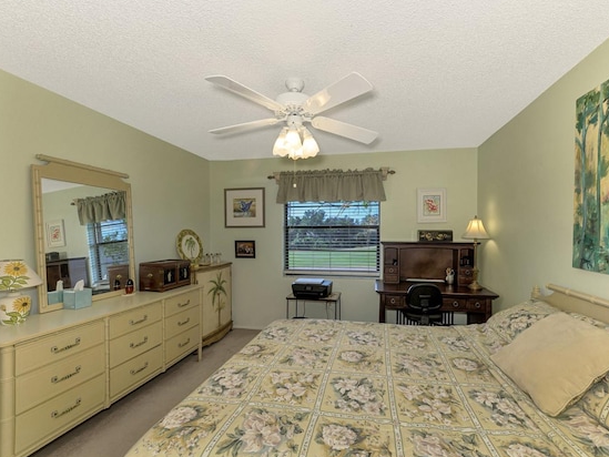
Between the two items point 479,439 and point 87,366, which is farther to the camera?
point 87,366

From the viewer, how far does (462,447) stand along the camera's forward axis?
0.98 m

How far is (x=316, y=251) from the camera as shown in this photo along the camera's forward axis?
4167mm

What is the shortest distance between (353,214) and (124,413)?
10.4 ft

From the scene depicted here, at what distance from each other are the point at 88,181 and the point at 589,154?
3.70 m

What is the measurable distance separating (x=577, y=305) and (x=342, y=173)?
2793 millimetres

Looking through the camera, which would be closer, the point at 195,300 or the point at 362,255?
the point at 195,300

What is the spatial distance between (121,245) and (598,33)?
3.87 m

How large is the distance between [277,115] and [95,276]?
214 cm

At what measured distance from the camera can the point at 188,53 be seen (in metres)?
1.76

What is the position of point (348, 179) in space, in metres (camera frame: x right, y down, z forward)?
(0.62, -0.68, 3.88)

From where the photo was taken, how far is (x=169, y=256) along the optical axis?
3.62m

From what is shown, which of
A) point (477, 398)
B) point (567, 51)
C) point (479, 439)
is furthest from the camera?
point (567, 51)

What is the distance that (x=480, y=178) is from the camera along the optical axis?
11.4 feet

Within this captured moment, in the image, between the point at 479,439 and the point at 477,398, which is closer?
the point at 479,439

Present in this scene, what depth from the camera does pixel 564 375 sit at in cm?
118

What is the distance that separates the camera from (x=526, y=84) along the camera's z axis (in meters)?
1.97

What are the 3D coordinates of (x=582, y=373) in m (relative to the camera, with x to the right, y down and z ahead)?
(1.18, 0.61, 1.14)

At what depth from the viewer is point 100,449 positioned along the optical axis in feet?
6.64

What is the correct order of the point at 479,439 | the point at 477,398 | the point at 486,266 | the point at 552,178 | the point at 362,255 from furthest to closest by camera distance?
the point at 362,255 > the point at 486,266 > the point at 552,178 > the point at 477,398 > the point at 479,439

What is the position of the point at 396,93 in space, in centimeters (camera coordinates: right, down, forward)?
(72, -105, 217)

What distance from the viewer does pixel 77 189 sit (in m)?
2.53

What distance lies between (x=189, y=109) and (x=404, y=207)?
2.77 m
